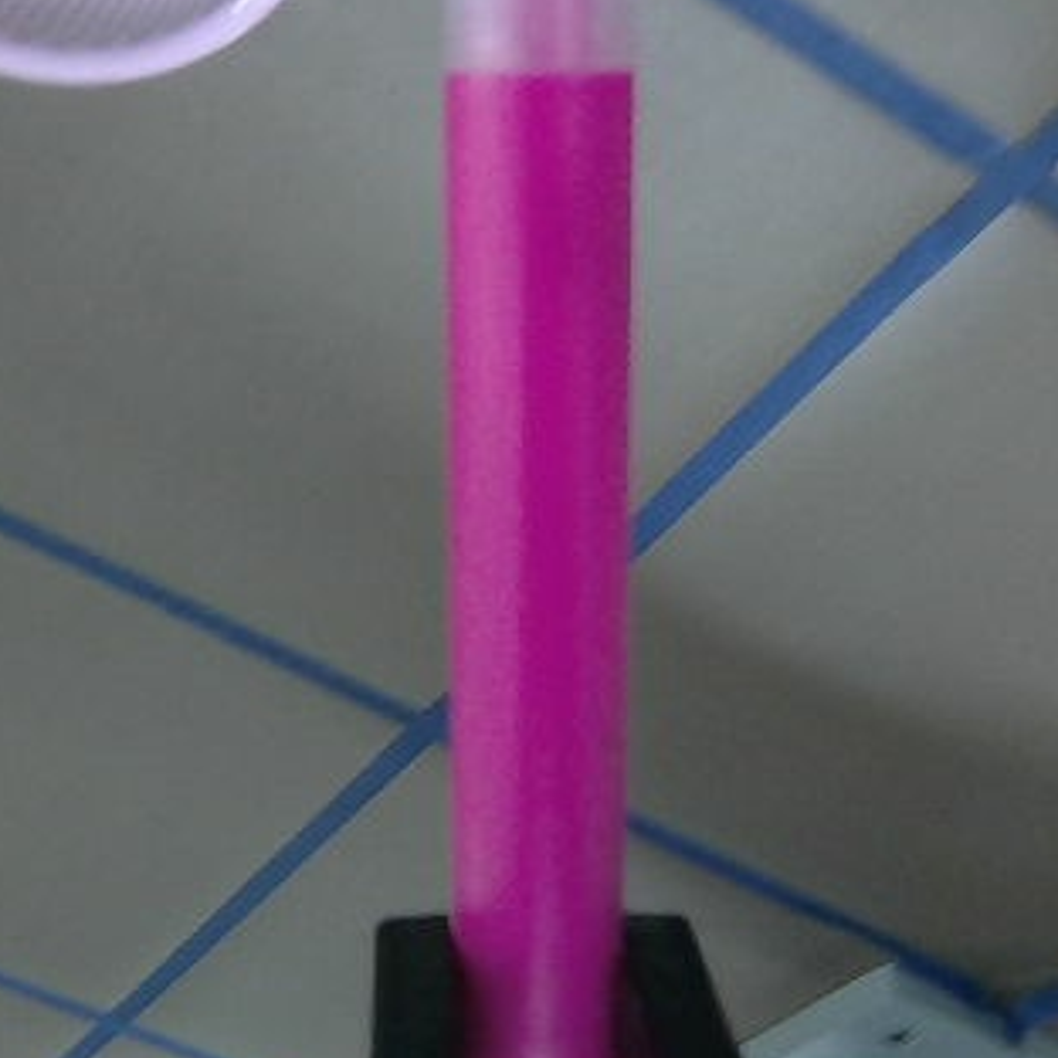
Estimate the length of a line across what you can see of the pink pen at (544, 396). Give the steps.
True span ~ 1.4 cm
Opposite edges: (452, 396), (625, 396)
Apparent span = 625 - 452 = 173 px
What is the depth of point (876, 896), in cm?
51.5
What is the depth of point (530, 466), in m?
0.127
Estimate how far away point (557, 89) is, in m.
0.119
